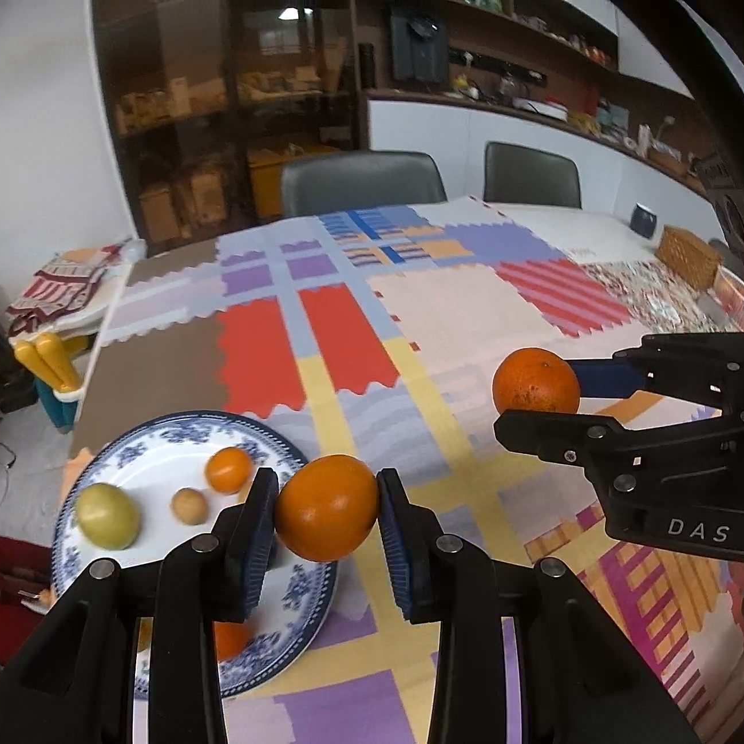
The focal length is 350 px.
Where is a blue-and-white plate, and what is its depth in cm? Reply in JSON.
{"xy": [159, 458], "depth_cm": 25.4}
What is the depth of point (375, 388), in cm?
29.9
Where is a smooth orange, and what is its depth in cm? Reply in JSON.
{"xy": [328, 505], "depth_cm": 10.2}
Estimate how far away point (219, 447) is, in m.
0.26
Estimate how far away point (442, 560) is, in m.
0.07
